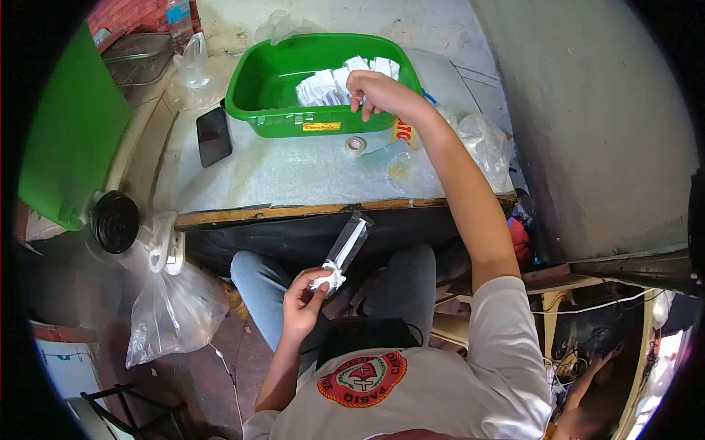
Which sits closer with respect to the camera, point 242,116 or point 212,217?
point 242,116

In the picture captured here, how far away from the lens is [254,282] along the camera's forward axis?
48.2cm

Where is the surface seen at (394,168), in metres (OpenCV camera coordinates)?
(0.063, -0.112, 0.428)

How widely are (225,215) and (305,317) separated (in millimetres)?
252

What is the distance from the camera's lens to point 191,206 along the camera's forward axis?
0.373 m

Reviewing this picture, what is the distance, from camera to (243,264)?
506 millimetres

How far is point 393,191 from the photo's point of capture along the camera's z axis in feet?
1.447

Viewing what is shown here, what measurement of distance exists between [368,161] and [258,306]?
0.418 meters

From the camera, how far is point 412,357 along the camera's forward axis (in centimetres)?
29.8

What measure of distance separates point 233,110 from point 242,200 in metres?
0.177

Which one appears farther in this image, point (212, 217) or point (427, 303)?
point (427, 303)

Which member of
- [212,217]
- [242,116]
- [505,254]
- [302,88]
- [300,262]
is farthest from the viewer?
[300,262]

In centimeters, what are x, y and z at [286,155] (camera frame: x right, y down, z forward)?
(-15.8, -14.6, 43.5)

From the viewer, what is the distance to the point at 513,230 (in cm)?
102.0

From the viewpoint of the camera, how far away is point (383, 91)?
24.5cm

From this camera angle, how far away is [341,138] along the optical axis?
1.509ft

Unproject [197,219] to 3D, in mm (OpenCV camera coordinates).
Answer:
(-333, -12, 367)

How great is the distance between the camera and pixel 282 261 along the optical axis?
0.587m

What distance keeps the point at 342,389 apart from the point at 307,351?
0.249 metres

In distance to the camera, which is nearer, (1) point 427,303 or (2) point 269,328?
(2) point 269,328

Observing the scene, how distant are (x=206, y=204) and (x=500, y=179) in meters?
0.653

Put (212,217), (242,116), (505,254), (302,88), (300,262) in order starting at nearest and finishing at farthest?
(505,254) < (242,116) < (212,217) < (302,88) < (300,262)

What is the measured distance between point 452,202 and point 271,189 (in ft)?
1.075
